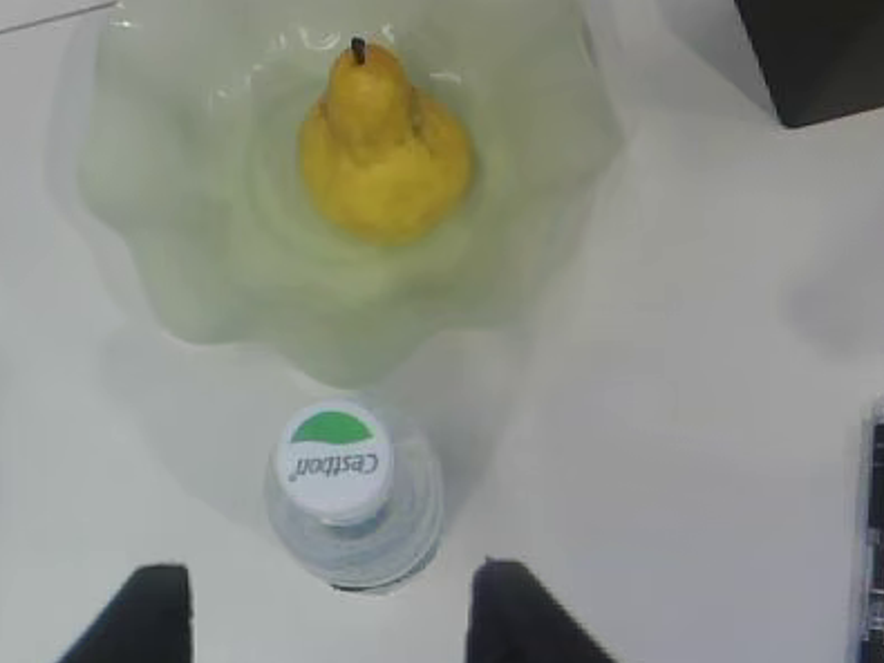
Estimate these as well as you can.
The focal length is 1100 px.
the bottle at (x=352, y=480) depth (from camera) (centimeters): 29
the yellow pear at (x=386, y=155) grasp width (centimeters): 7
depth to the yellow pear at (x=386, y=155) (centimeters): 43
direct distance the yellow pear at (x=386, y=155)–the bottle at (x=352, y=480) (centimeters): 18
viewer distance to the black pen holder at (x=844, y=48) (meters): 0.42
